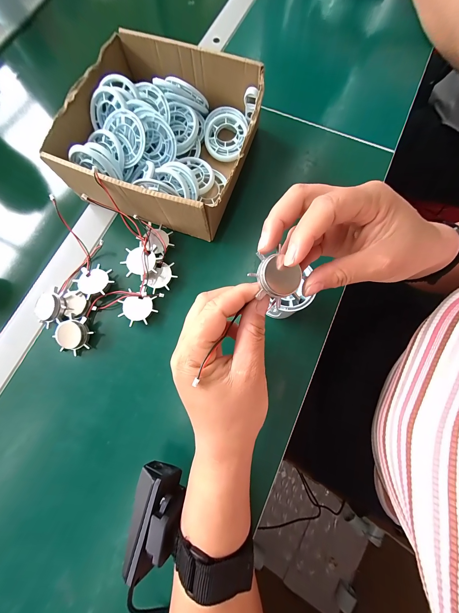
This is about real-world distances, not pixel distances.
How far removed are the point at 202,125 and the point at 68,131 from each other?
0.159 meters

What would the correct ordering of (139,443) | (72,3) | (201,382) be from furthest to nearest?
(72,3), (139,443), (201,382)

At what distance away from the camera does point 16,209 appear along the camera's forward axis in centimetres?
81.3

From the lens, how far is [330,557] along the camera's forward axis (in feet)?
2.598

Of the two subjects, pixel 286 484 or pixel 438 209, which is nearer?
pixel 438 209

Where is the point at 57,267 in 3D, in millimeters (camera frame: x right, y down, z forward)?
(-204, -46, 274)

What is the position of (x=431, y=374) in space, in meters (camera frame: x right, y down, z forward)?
(0.171, 0.057, 0.196)

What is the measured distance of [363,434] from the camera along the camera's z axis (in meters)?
0.437

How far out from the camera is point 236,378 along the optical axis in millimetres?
155

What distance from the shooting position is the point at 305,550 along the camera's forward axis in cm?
78.3

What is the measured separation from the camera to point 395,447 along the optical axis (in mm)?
195

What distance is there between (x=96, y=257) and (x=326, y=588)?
1.193m

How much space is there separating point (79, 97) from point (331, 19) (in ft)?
1.690

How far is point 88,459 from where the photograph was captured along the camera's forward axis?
23.9 centimetres

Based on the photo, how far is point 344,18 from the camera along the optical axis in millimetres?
442

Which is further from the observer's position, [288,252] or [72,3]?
[72,3]

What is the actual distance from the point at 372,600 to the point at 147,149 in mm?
1366

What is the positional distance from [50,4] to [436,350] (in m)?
0.852

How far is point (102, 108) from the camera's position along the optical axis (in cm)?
27.9

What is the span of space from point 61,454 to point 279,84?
86.4 centimetres

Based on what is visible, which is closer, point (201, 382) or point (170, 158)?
point (201, 382)

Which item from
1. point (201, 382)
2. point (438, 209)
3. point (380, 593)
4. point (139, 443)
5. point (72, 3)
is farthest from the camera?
point (380, 593)

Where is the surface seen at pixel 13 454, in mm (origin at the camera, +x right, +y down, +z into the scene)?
(-221, 152, 238)
